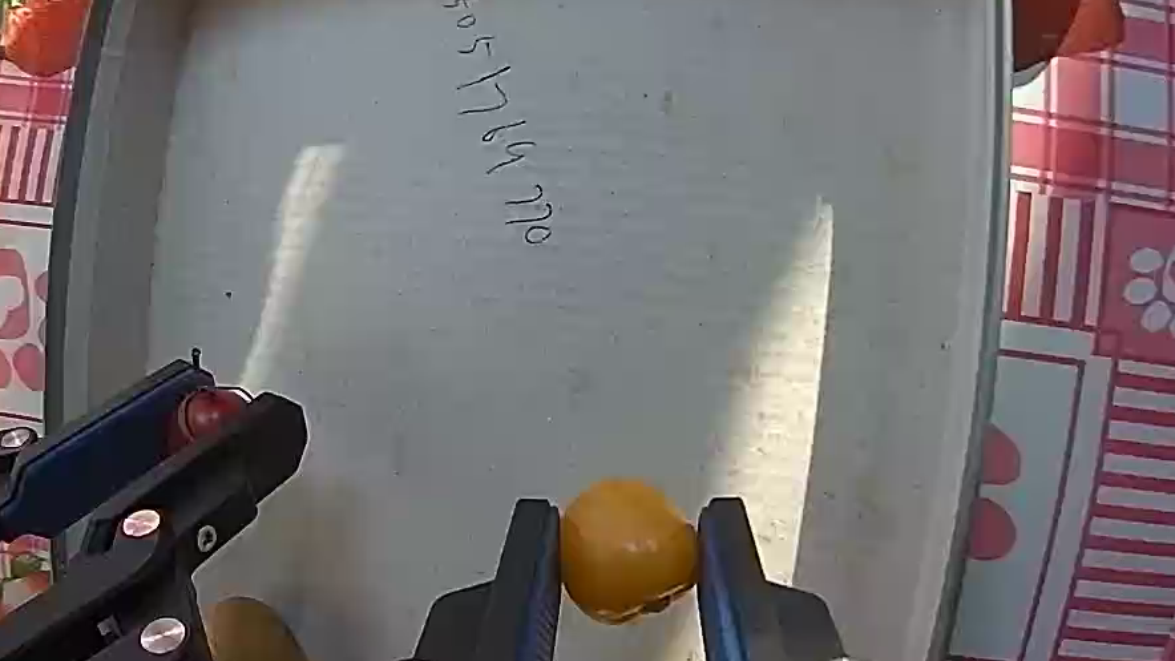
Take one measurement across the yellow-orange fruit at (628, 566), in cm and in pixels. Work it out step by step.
Physical size ≈ 2.1 cm
Edges: (628, 479), (628, 621)
Size in pixels = 621 - 479 = 142 px
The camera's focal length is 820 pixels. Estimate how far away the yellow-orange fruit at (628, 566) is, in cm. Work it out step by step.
Distance from the camera = focal length × physical size / size in pixels = 820 × 2.1 / 142 = 12.1 cm
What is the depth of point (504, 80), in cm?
16.7
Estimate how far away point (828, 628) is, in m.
0.090
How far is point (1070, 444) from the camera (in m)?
0.138
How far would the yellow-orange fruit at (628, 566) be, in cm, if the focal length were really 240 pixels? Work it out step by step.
Distance from the camera = focal length × physical size / size in pixels = 240 × 2.1 / 142 = 3.5 cm
